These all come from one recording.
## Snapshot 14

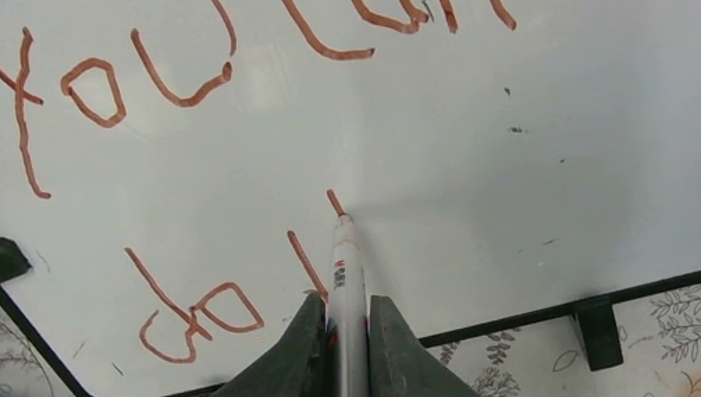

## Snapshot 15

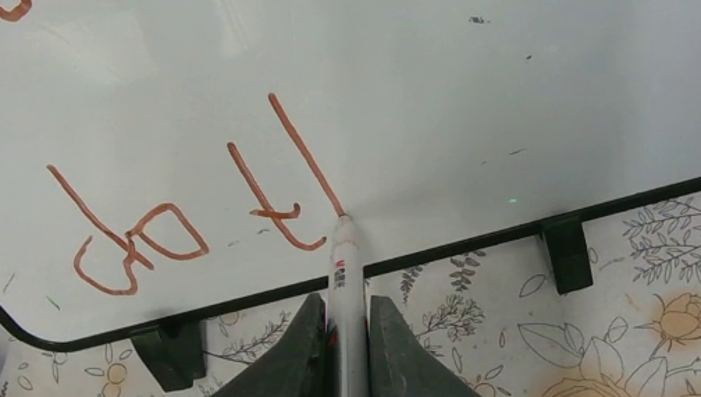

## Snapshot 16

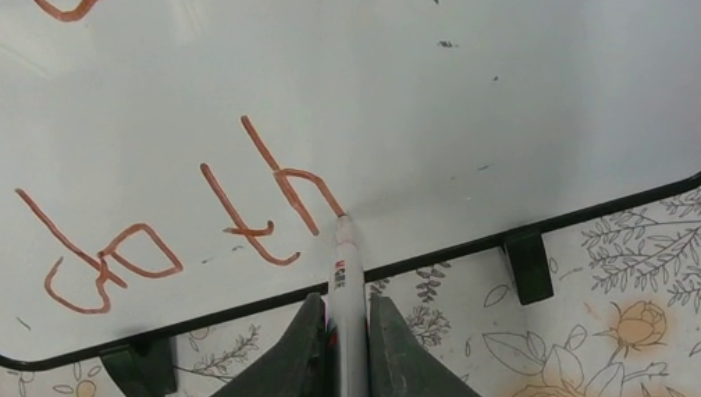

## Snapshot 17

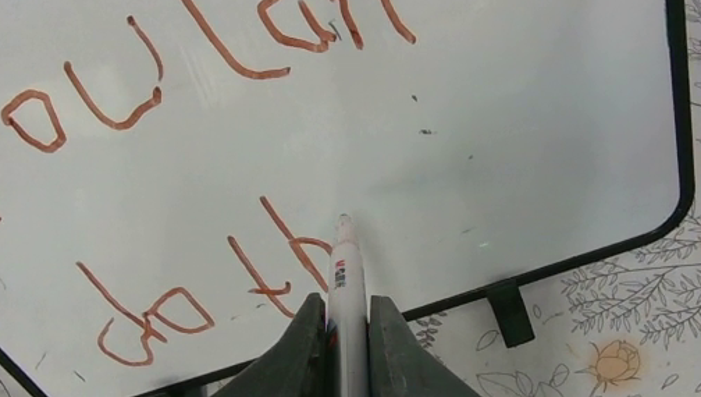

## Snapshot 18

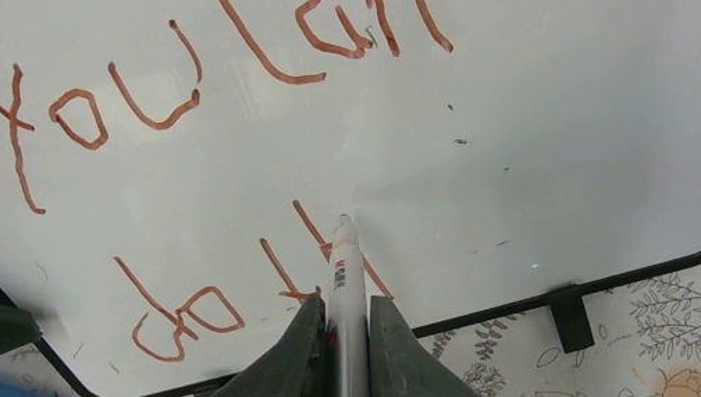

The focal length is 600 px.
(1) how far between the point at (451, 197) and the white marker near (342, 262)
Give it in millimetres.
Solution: 64
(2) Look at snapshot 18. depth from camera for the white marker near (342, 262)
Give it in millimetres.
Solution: 176
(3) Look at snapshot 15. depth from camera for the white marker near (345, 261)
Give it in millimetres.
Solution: 175
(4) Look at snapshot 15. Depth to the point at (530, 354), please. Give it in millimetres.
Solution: 227
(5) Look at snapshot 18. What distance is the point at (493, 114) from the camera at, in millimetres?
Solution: 207
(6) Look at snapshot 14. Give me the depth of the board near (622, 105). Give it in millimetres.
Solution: 192
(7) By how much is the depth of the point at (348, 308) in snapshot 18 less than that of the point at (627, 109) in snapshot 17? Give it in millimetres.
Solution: 74
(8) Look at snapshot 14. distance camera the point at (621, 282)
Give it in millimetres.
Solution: 225
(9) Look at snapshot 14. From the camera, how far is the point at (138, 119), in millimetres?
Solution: 199
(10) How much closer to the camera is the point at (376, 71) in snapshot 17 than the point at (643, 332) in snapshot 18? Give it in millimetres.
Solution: 48
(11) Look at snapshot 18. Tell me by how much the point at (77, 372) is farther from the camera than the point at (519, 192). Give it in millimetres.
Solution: 58
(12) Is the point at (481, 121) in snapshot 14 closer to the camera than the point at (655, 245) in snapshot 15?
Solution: yes
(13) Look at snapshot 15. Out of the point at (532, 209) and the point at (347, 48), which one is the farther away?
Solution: point at (532, 209)
